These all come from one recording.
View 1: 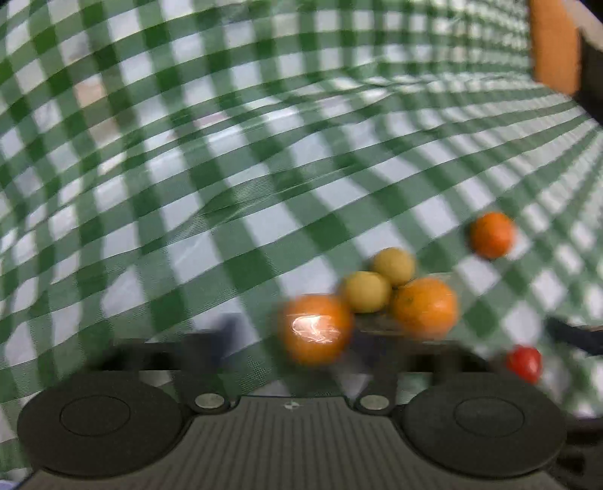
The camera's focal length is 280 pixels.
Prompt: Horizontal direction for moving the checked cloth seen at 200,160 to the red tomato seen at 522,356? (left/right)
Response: right

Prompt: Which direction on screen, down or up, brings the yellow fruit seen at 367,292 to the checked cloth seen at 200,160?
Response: up

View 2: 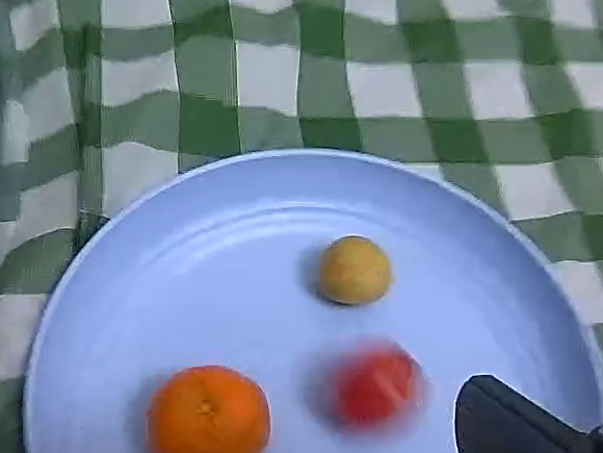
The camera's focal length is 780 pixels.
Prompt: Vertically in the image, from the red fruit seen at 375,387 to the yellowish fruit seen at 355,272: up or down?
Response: up

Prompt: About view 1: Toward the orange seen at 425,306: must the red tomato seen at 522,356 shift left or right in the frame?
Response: left

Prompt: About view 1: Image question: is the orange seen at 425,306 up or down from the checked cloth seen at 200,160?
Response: down

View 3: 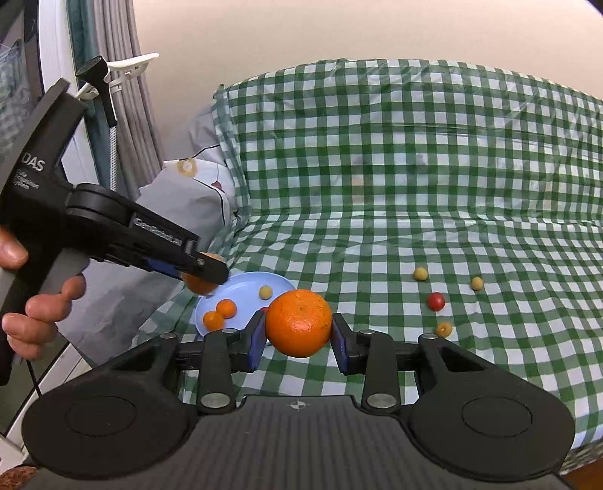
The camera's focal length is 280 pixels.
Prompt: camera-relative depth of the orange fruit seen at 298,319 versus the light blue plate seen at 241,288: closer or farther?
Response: closer

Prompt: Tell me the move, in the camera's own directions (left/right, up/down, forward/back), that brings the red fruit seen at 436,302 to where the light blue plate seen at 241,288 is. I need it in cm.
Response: 35.2 left / 1.4 up / 11.0 forward

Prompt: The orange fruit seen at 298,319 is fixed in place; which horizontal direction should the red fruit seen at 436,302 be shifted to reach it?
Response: left

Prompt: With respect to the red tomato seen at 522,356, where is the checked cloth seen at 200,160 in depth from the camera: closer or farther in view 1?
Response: farther

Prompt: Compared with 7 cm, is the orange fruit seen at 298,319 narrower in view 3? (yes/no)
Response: yes

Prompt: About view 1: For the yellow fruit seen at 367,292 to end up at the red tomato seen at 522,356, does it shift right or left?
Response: right

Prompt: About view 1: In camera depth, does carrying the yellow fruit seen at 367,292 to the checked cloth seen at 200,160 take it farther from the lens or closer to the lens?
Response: farther

